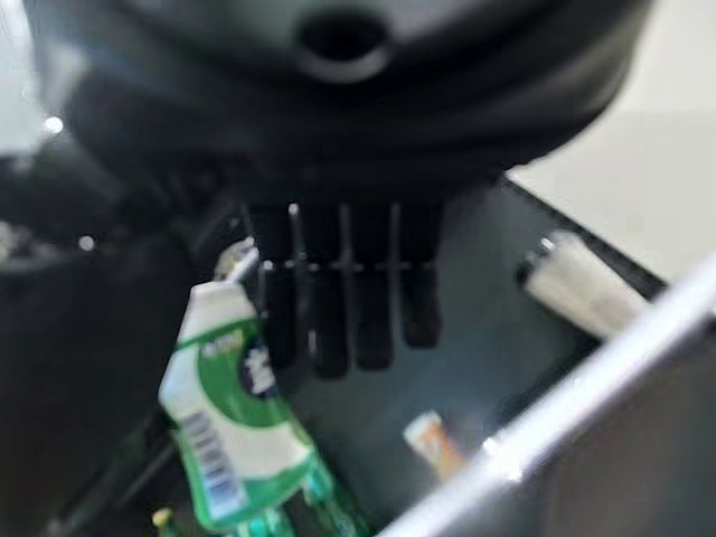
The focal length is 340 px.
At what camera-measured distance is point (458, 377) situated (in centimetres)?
54.0

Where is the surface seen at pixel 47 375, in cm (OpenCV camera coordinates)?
(-5.7, 1.8, 6.1)

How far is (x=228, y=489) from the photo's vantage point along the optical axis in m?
0.10

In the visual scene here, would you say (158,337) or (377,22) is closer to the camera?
(377,22)

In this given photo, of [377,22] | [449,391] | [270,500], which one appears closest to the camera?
[377,22]

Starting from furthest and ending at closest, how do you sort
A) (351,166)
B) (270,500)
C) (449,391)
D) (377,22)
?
(449,391)
(270,500)
(351,166)
(377,22)

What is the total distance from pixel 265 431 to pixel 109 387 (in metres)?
0.06

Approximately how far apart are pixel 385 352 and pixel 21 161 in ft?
0.38

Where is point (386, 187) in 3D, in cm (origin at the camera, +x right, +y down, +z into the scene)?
(0.7, -2.2, 7.8)

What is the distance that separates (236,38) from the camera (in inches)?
1.76

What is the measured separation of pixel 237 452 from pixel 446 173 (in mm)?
102

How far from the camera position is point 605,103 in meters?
0.06

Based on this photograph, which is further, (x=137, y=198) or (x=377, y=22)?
(x=137, y=198)

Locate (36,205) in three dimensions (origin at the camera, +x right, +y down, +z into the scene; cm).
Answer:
(-6.5, -1.5, 6.8)

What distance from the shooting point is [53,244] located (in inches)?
2.63

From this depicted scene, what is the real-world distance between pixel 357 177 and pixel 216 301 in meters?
0.07

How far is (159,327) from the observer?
0.07m

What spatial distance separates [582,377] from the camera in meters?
0.32

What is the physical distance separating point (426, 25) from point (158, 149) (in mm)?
46

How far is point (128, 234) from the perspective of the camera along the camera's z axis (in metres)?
0.07

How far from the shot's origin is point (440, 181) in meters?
0.07

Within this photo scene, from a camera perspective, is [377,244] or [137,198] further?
[377,244]
